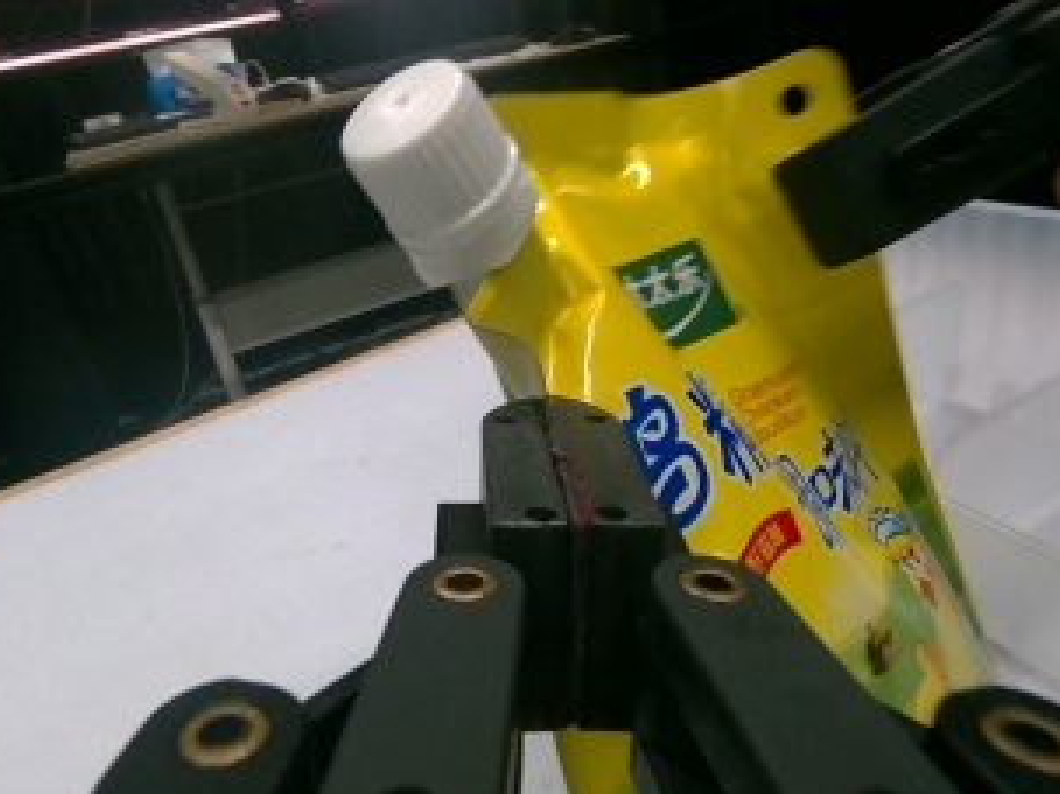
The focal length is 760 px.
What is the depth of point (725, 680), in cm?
5.7
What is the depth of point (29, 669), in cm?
31.2
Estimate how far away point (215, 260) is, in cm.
163.0
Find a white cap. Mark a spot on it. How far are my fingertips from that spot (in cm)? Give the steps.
Where the fingertips would meet: at (533, 470), depth: about 11.4 cm
White cap: at (435, 166), depth: about 8.9 cm
Forward = object depth - fingertip depth = 8.9 - 11.4 = -2.5 cm
Right of the fingertips: about -1.4 cm
Down from the fingertips: about -3.7 cm
Total distance = sqrt(forward^2 + right^2 + down^2) = sqrt((-2.5)^2 + (-1.4)^2 + (-3.7)^2) = 4.7 cm
